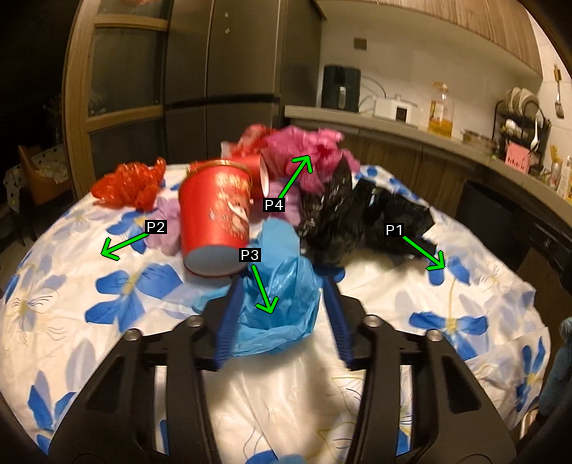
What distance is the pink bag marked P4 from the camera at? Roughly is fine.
24 centimetres
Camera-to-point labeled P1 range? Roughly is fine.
22 centimetres
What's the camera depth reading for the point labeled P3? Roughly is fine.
12 centimetres
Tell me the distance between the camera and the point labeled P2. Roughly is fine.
17 centimetres
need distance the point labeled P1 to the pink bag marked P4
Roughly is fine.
21 centimetres
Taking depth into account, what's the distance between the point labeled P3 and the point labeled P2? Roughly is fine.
20 centimetres
